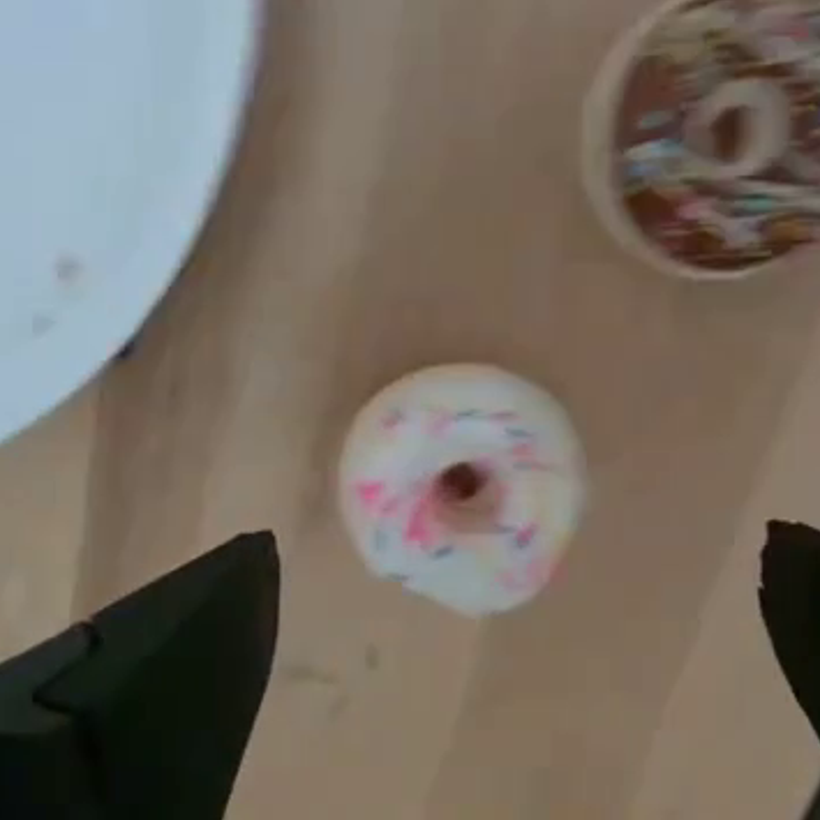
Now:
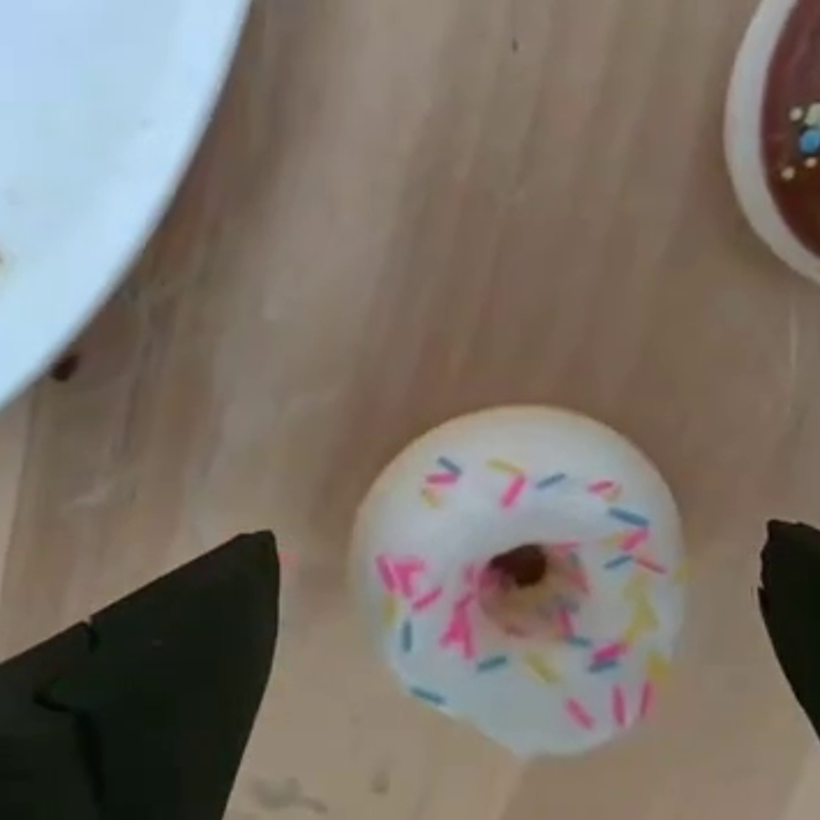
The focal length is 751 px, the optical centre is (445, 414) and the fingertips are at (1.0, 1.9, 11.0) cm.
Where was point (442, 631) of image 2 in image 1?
[403, 532]
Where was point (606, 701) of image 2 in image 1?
[526, 569]
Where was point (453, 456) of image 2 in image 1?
[402, 404]
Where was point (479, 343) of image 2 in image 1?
[421, 319]
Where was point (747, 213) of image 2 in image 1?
[601, 219]
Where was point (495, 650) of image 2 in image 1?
[443, 541]
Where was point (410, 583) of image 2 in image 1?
[377, 499]
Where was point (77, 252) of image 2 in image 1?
[129, 269]
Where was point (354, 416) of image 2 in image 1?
[333, 380]
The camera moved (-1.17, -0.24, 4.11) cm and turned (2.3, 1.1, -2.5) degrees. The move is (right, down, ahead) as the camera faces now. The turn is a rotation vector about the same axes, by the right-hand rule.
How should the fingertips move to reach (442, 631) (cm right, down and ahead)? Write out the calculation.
In image 1: (403, 532)
Lens distortion: small
Corrected for the turn = (403, 532) rotated by (-2.3, -1.1, 2.5) degrees = (382, 561)
Disparity in y = 561 − 631 = -70 px
Pixels from centre = 561 − 414 = 147 px
Depth = (focal length × move down − pixels from centre × move ahead) ÷ disparity = (751 × (-0.24) − 147 × 4.11) ÷ (-70) = (-180.24 − 604.17) ÷ (-70) = -784.41 ÷ (-70) = 11.2 cm
Right of the camera = (x − centre x) × depth ÷ focal length = (442 − 445) × 11.2 ÷ 751 = 0.0 cm
Down from the camera = (y − centre y) × depth ÷ focal length = (631 − 414) × 11.2 ÷ 751 = 3.2 cm
From the fingertips = (right, down, depth) − fingertips = (0.0, 3.2, 11.2) − (1.0, 1.9, 11.0) = (-1.0, 1.3, 0.2) cm
Would the fingertips close on that exact spot? maybe
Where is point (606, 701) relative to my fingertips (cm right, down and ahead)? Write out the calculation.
In image 1: (526, 569)
Lens distortion: small
Corrected for the turn = (526, 569) rotated by (-2.3, -1.1, 2.5) degrees = (505, 604)
Disparity in x = 505 − 606 = -101 px
Pixels from centre = 505 − 445 = 60 px
Depth = (focal length × move right − pixels from centre × move ahead) ÷ disparity = (751 × (-1.17) − 60 × 4.11) ÷ (-101) = (-878.67 − 246.6) ÷ (-101) = -1125.27 ÷ (-101) = 11.1 cm
Right of the camera = (x − centre x) × depth ÷ focal length = (606 − 445) × 11.1 ÷ 751 = 2.4 cm
Down from the camera = (y − centre y) × depth ÷ focal length = (701 − 414) × 11.1 ÷ 751 = 4.2 cm
From the fingertips = (right, down, depth) − fingertips = (2.4, 4.2, 11.1) − (1.0, 1.9, 11.0) = (1.4, 2.3, 0.1) cm
Would the fingertips close on that exact spot? no
